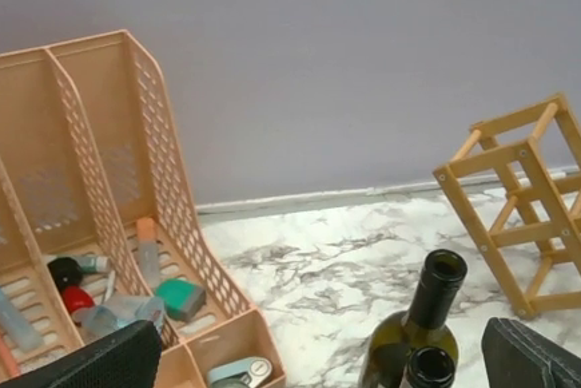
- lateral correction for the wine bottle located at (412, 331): Right
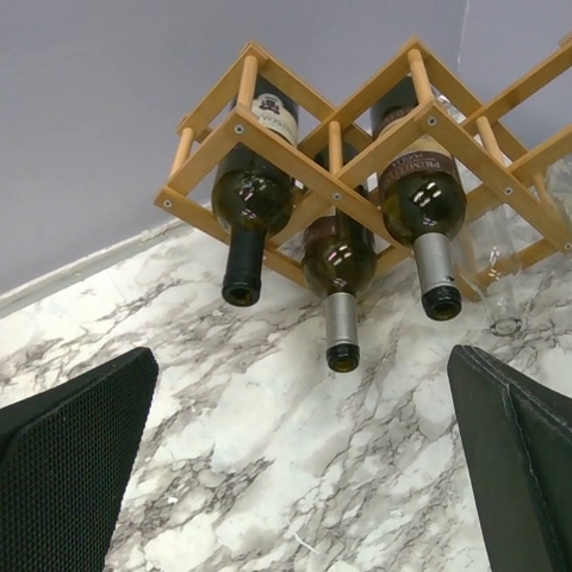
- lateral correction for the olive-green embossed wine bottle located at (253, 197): Left
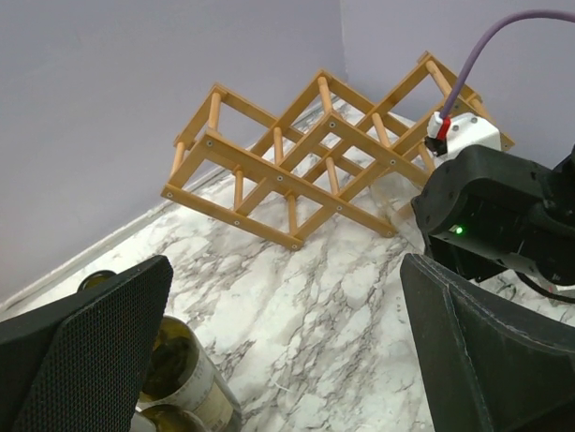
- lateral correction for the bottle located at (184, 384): Left
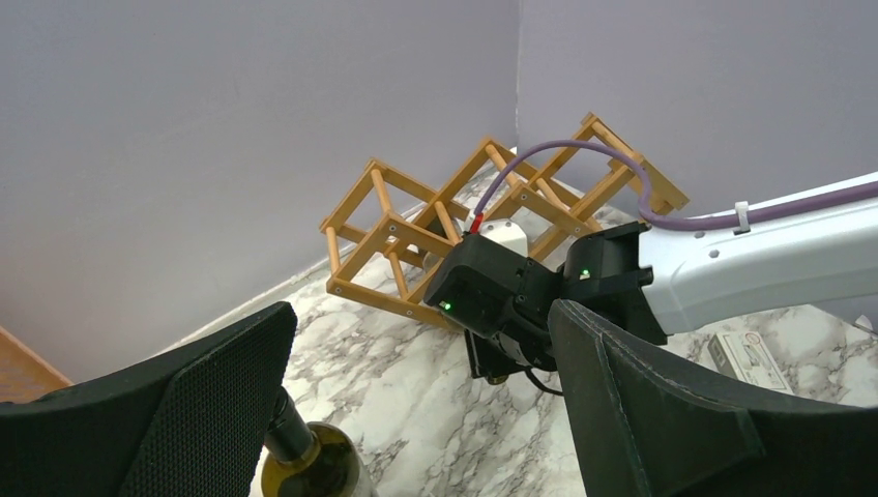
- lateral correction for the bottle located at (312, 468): Left
